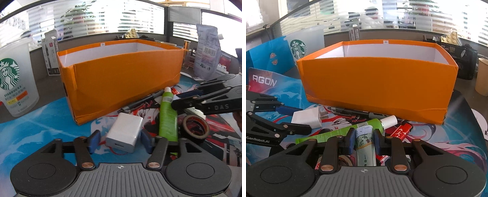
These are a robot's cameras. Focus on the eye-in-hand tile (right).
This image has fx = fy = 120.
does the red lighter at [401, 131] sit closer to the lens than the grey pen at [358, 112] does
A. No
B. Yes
B
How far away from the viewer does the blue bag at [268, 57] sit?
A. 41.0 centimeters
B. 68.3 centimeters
A
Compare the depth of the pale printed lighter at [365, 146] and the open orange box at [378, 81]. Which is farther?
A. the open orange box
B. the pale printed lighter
A
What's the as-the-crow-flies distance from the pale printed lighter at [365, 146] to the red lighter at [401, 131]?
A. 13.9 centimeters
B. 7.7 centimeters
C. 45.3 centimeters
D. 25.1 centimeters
B
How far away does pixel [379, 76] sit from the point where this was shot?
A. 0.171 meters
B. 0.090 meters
A
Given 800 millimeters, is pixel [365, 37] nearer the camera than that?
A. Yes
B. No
A
